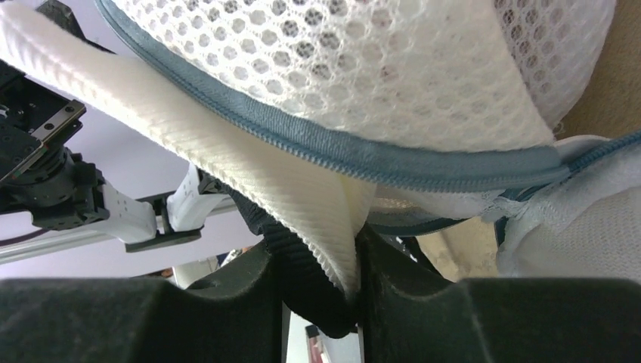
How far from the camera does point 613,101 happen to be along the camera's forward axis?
0.326 feet

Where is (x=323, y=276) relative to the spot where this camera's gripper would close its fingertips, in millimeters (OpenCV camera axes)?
(0, 14, -44)

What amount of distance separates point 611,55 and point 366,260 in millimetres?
95

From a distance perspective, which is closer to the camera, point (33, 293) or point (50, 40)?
point (33, 293)

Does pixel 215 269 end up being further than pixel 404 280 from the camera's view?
Yes

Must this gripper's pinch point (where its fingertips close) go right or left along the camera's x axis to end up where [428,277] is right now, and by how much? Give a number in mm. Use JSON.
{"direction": "right", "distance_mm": 26}

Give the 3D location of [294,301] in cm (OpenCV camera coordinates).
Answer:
(-1.1, 3.7, 10.7)

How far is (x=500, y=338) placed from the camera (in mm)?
30

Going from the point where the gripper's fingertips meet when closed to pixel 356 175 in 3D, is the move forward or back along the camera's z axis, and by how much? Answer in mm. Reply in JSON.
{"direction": "back", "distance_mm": 69}

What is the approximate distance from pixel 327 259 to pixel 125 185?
73.9cm

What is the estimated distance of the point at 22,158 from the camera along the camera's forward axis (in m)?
0.226

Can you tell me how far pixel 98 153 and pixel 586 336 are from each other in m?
0.781

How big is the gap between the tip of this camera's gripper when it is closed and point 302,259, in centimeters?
4.7

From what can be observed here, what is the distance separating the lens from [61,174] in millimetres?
305

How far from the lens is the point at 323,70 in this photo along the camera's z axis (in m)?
0.069

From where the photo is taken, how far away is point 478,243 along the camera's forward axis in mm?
169

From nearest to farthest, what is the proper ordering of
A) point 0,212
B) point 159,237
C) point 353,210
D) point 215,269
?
1. point 353,210
2. point 0,212
3. point 159,237
4. point 215,269

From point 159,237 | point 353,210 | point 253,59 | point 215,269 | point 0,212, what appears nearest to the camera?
point 253,59

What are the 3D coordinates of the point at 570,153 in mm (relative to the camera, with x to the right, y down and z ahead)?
(77, -11, 102)

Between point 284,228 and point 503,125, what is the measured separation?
6.7cm

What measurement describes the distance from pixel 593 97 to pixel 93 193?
462mm

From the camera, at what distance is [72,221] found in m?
0.372

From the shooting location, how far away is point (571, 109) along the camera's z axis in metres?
0.114

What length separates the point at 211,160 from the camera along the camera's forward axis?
83mm

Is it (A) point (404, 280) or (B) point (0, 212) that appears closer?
(A) point (404, 280)

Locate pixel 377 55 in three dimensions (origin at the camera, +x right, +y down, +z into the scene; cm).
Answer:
(1.0, -2.7, 6.7)

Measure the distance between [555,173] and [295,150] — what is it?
7.4 centimetres
